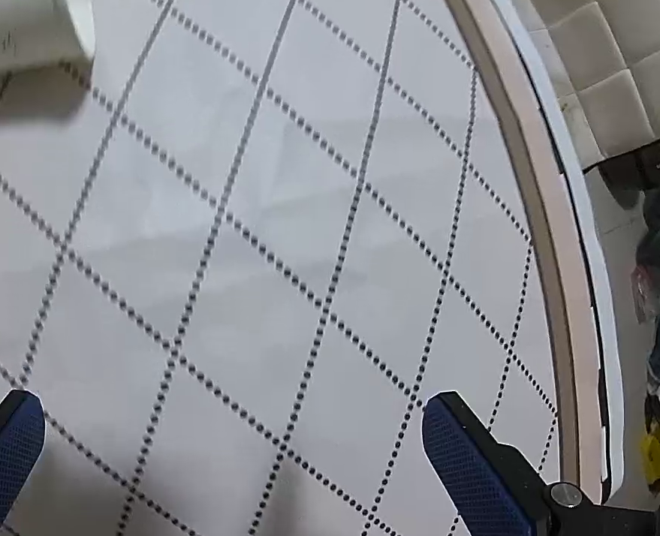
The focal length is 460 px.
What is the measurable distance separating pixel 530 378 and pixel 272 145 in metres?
0.193

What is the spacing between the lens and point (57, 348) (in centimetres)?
16.0

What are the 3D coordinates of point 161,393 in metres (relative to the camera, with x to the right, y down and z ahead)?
(-0.067, 0.052, 0.175)

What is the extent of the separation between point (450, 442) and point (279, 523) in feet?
0.405

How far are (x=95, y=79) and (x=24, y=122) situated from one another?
0.038m

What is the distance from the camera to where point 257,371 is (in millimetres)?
191

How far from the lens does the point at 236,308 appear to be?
19.0 cm

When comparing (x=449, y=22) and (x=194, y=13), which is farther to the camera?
(x=449, y=22)

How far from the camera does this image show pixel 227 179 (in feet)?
0.632

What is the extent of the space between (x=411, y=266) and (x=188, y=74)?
137 millimetres

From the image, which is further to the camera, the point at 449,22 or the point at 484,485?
the point at 449,22

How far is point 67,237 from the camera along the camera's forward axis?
0.166 meters

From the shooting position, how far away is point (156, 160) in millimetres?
182

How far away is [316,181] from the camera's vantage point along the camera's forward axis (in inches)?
8.19

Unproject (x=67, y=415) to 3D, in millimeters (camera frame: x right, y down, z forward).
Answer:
(-104, 62, 159)

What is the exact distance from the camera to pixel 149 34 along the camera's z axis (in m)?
0.184

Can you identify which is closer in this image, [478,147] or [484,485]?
[484,485]

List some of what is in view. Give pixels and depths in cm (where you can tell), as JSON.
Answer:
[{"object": "chair", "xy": [642, 10]}, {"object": "table", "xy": [236, 205], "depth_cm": 19.3}]
